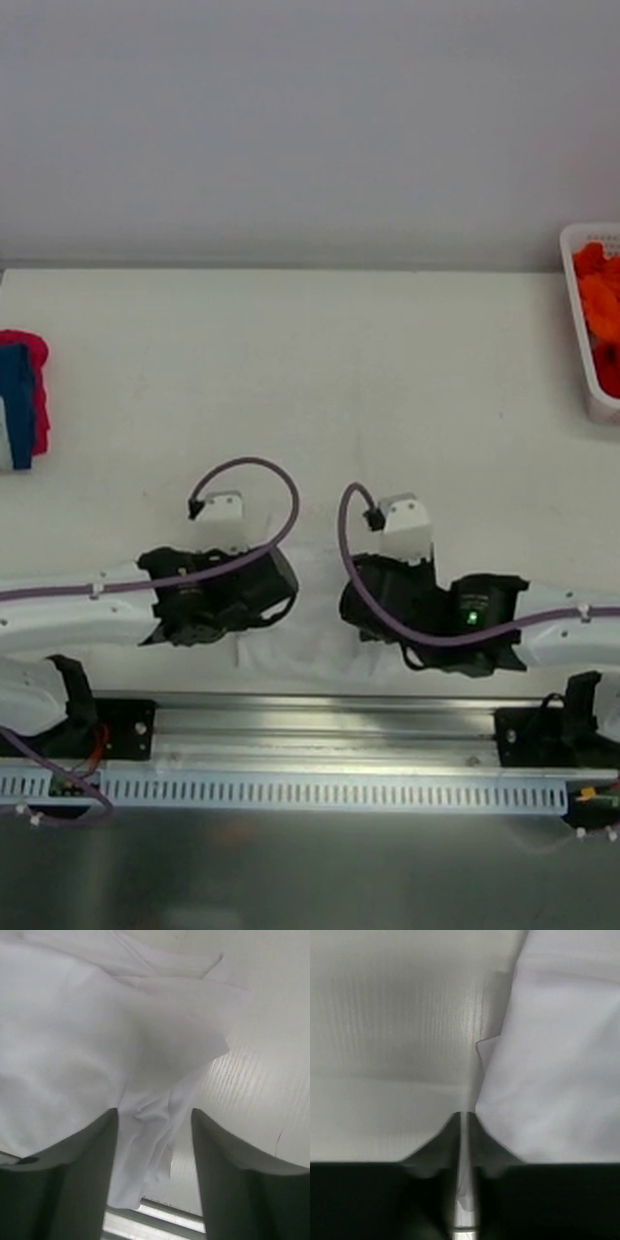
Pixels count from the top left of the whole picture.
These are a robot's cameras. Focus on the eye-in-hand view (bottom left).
Looking at the image, does the white t-shirt seen at [77, 1040] sit to the right of the end effector? Write 1 for yes and 0 for no.
0

What's the along-axis gap between the gripper tips and the white t-shirt seen at [77, 1040]? Roughly is fine. Say it as you would aloud.
eighty-nine millimetres

